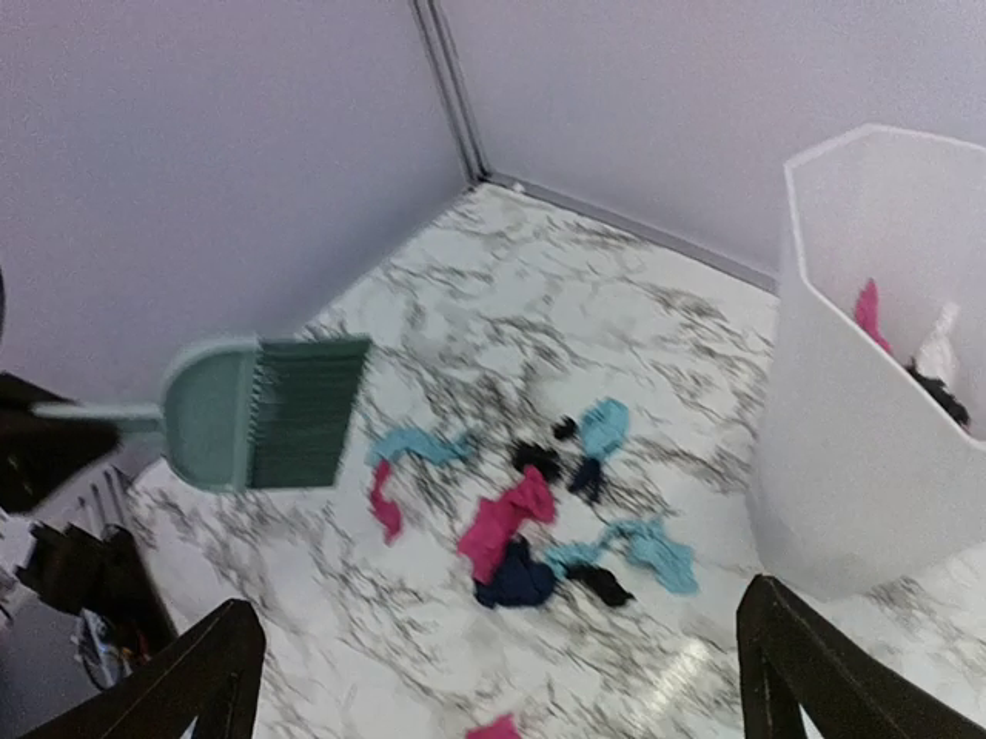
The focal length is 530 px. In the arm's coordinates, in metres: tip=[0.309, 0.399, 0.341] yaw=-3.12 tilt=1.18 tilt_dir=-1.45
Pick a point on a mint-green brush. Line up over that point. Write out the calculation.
Mint-green brush: at (254, 411)
Spot straight below the gripper: (595, 711)
Gap right in the picture ≈ -0.147 m
Gap up in the picture ≈ 0.138 m
Picture right, in the arm's axes = (cos(yaw), sin(yaw)) = (cos(-3.12), sin(-3.12)) = (-1.000, -0.022)
Picture up, in the arm's axes = (-sin(yaw), cos(yaw)) = (0.022, -1.000)
Move = gap right × picture right + gap up × picture up = -0.147 × (-1.000, -0.022) + 0.138 × (0.022, -1.000) = (0.150, -0.135) m
Target = tip + move = (0.309, 0.399) + (0.150, -0.135) = (0.459, 0.264) m
Length of the move = √(0.150² + (-0.135)²) = 0.202 m
Lined up before moving (within 0.02 m)? 0.202 ≥ 0.02, so no
